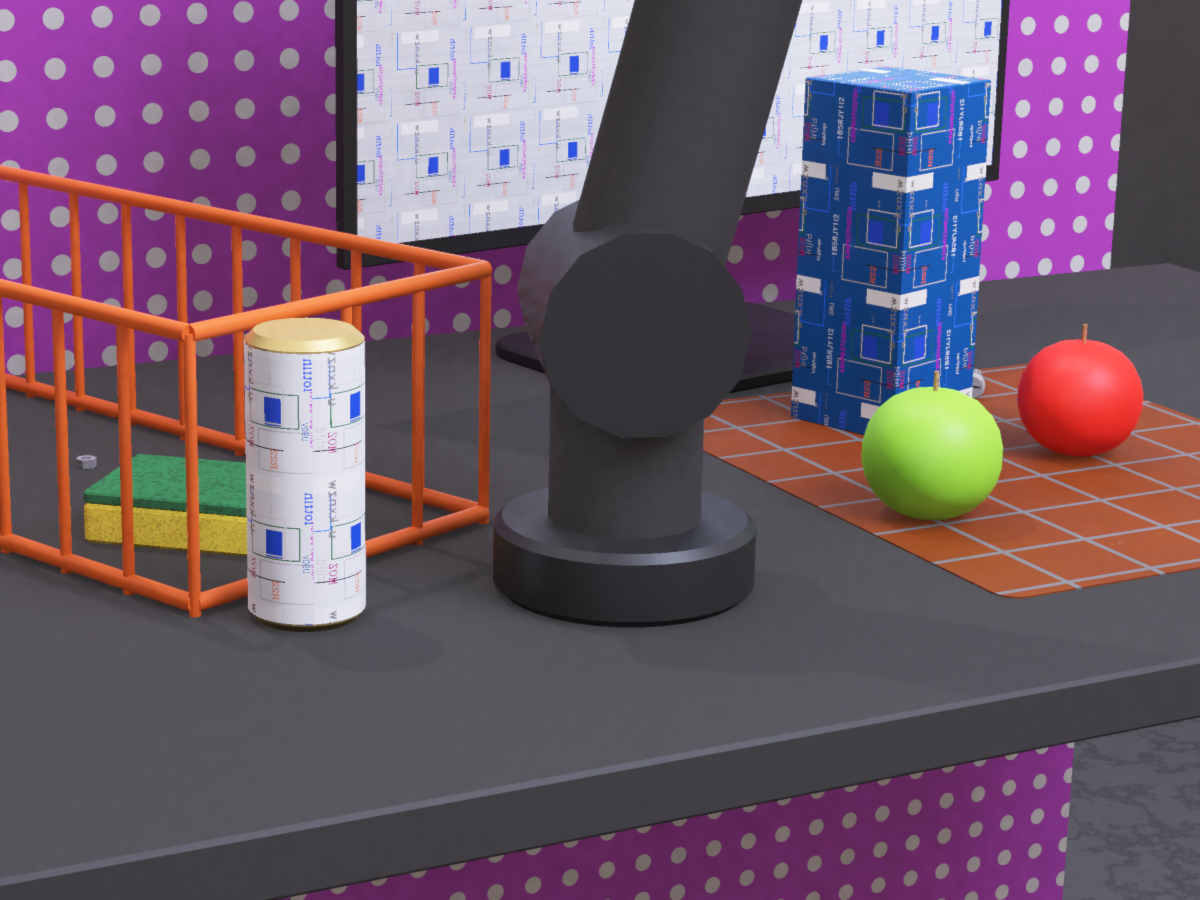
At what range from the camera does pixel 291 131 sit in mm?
1750

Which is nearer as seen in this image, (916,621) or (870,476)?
(916,621)

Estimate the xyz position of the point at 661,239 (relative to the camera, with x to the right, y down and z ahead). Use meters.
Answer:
(0.027, -0.092, 1.158)

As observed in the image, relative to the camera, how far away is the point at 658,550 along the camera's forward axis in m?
1.195

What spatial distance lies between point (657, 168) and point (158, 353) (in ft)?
2.172

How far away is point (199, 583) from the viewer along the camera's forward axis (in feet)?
3.927

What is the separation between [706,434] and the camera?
1516 mm

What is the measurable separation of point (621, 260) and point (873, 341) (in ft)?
1.229

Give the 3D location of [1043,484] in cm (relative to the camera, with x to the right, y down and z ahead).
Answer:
(24.0, 1.9, 143.3)

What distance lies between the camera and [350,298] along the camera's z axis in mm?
1235

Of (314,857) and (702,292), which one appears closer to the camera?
(314,857)

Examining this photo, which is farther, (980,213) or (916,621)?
(980,213)

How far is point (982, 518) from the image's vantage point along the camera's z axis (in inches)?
53.93

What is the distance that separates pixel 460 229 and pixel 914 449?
1.149ft

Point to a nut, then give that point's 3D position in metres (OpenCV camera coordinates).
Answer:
(86, 462), at (-0.276, 0.007, 1.422)

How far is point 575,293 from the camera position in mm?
1160

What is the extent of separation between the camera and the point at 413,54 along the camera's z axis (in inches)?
59.10

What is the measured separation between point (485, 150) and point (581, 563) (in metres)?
0.429
